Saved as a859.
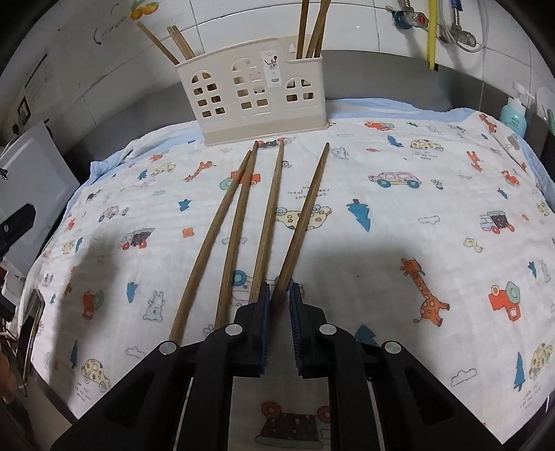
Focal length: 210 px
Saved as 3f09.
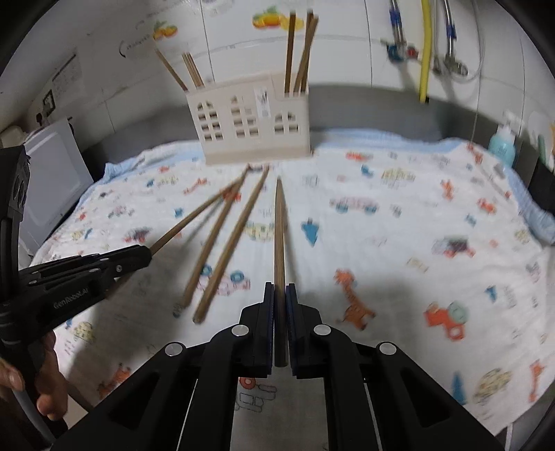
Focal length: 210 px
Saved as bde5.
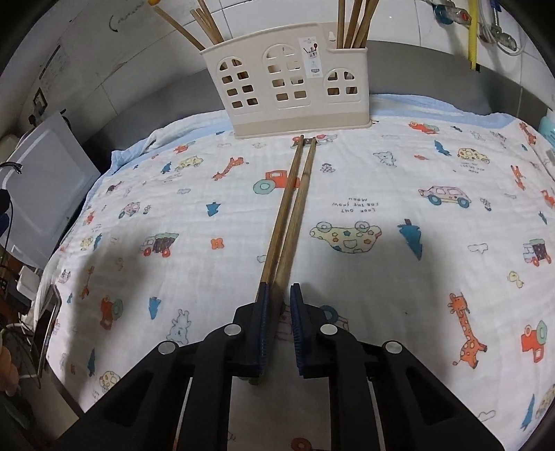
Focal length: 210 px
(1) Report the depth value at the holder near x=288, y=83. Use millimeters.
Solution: 201 mm.
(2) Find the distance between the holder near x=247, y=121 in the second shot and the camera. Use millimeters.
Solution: 292 mm.
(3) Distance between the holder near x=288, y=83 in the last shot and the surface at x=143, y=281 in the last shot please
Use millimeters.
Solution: 259 mm.
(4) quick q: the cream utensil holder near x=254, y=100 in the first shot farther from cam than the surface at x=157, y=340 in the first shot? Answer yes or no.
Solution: Yes.
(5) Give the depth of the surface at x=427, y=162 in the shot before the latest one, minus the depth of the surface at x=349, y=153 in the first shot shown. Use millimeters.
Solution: 69 mm.
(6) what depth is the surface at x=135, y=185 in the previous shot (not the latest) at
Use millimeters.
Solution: 364 mm.
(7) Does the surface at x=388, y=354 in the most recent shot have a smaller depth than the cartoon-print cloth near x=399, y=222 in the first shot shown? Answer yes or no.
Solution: Yes.
